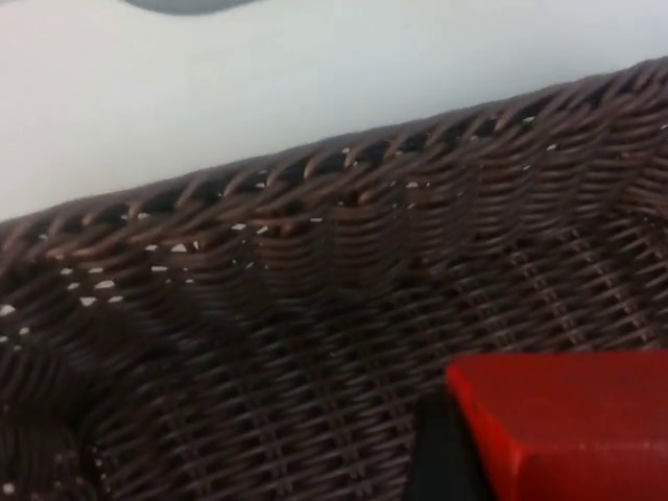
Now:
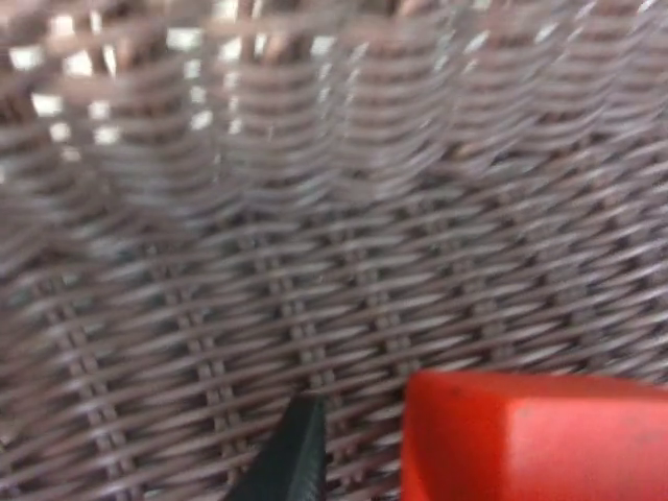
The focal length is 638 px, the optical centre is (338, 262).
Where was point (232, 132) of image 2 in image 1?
[265, 269]
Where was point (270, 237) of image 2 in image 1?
[296, 328]
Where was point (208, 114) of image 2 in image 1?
[251, 263]
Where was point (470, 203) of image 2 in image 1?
[436, 294]
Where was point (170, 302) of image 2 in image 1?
[232, 376]
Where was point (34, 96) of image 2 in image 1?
[152, 267]
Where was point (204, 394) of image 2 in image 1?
[256, 437]
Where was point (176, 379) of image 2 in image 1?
[238, 428]
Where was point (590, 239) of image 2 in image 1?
[524, 315]
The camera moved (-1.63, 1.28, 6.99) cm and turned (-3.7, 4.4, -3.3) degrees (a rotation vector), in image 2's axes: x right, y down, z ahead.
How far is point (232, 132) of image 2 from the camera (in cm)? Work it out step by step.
In image 1: (265, 269)
Lens distortion: small
Without the rotation = (265, 269) rotated by (3.7, -4.4, 3.3) degrees = (216, 222)
Disparity in y = 222 − 132 = 90 px
Pixels from centre = 222 − 262 = -40 px
Depth = (focal length × move down − pixels from centre × move ahead) / disparity = (638 × 1.28 − (-40) × 6.99) / 90 = (816.64 − (-279.6)) / 90 = 1096.24 / 90 = 12.2 cm
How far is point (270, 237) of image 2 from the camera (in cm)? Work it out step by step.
In image 1: (296, 328)
Lens distortion: small
Without the rotation = (296, 328) rotated by (3.7, -4.4, 3.3) degrees = (244, 283)
Disparity in y = 283 − 237 = 46 px
Pixels from centre = 283 − 262 = 21 px
Depth = (focal length × move down − pixels from centre × move ahead) / disparity = (638 × 1.28 − 21 × 6.99) / 46 = (816.64 − 146.79) / 46 = 669.85 / 46 = 14.6 cm
